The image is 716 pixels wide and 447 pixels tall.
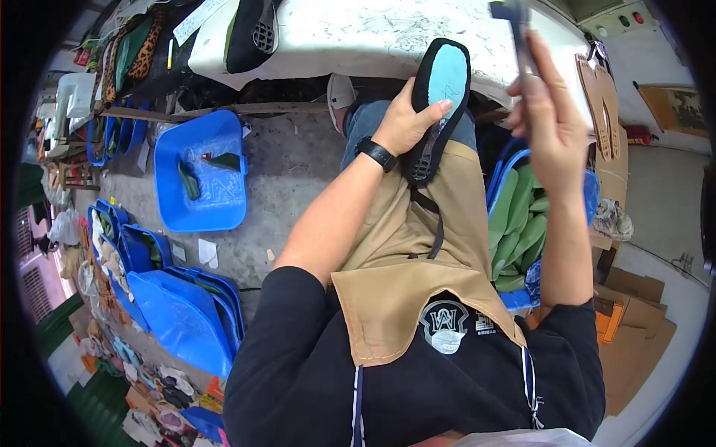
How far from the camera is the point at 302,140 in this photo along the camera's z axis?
0.938 m

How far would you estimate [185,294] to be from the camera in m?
0.624

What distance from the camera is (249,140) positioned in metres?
0.918

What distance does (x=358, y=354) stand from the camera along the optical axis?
18.3cm

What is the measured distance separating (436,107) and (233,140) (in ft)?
3.268

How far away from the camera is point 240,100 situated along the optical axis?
2.750 feet

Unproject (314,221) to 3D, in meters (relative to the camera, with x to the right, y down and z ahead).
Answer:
(-0.076, 0.006, 0.316)

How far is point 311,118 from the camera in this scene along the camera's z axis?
0.881 metres

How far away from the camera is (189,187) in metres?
0.907

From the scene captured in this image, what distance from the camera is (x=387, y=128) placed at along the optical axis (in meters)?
0.315

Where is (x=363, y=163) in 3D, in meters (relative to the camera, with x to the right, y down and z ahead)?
(-0.006, -0.078, 0.326)

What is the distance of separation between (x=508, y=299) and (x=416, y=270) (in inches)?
26.37

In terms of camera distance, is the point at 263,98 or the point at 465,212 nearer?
the point at 465,212

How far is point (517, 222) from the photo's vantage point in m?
0.597

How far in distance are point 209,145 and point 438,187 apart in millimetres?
1100

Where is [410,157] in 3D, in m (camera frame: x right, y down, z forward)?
(0.072, -0.102, 0.377)

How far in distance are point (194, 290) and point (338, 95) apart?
0.913 meters

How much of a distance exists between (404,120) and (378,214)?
16.8 cm

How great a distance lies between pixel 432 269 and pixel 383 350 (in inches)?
5.20
